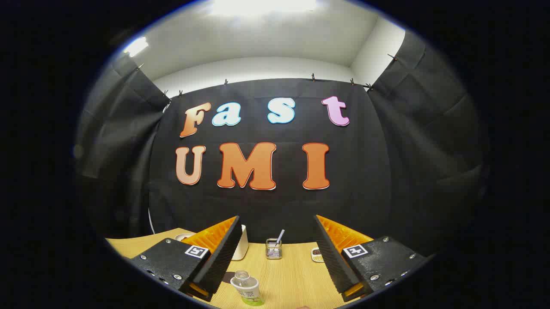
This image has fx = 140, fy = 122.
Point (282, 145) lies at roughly 0.74 metres from the camera.
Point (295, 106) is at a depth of 0.82 metres.
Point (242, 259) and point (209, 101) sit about 1.14 metres from each other.
